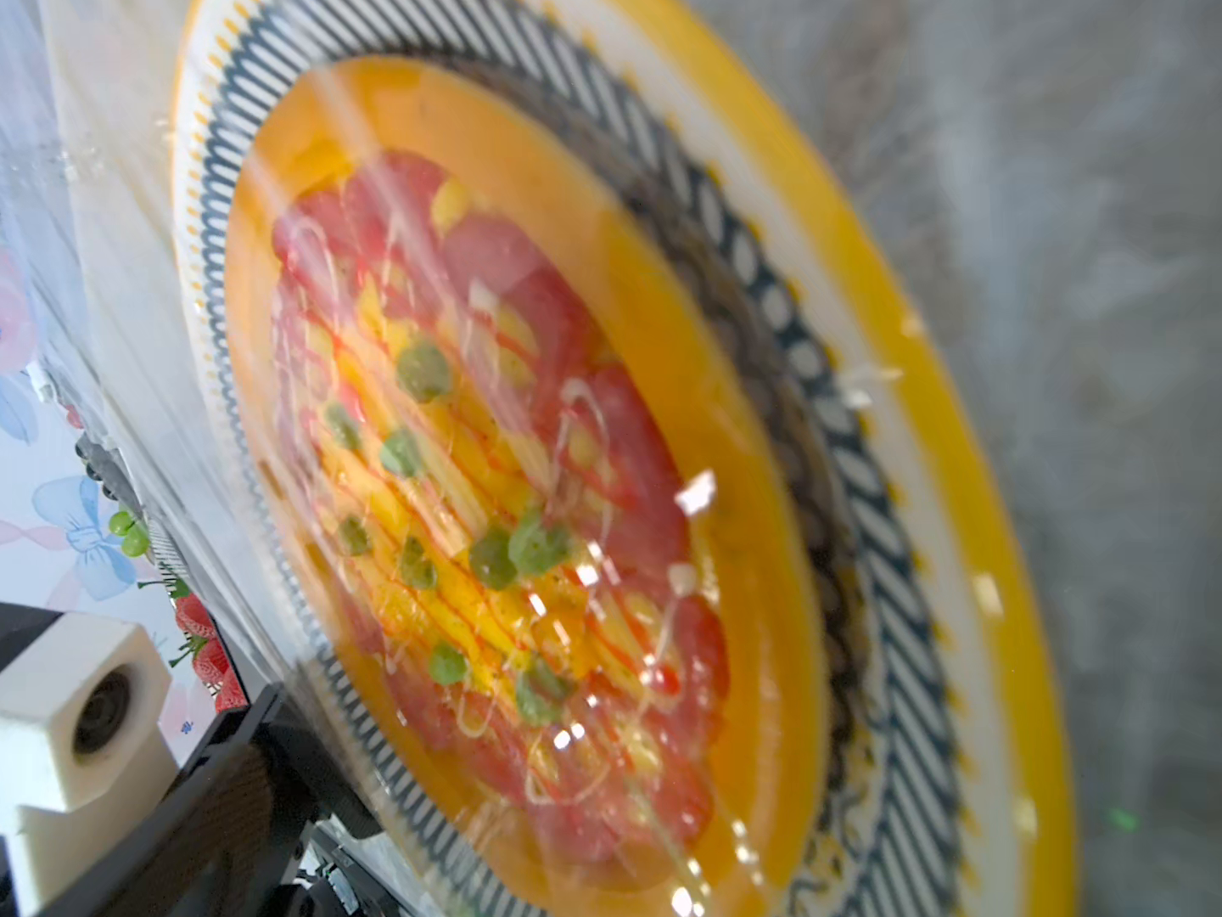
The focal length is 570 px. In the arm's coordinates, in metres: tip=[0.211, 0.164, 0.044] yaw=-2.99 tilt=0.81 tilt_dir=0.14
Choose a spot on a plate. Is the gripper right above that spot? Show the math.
Plate: pixel (935, 864)
Spot straight below the gripper: (611, 719)
Gap right in the image ≈ 0.047 m
Gap up in the image ≈ 0.019 m (measured in the arm's xy plane; from this camera angle, the point appears below the landing spot)
Image right, in the arm's axes = (cos(yaw), sin(yaw)) = (cos(-2.99), sin(-2.99)) = (-0.989, -0.151)
Image up, in the arm's axes = (-sin(yaw), cos(yaw)) = (0.151, -0.989)
Move = gap right × image right + gap up × image up = 0.047 × (-0.989, -0.151) + 0.019 × (0.151, -0.989) = (-0.044, -0.026) m
Target = tip + move = (0.211, 0.164) + (-0.044, -0.026) = (0.167, 0.138) m
Distance to move = √((-0.044)² + (-0.026)²) = 0.051 m
Lined up (within 0.02 m)? 0.051 ≥ 0.02, so no
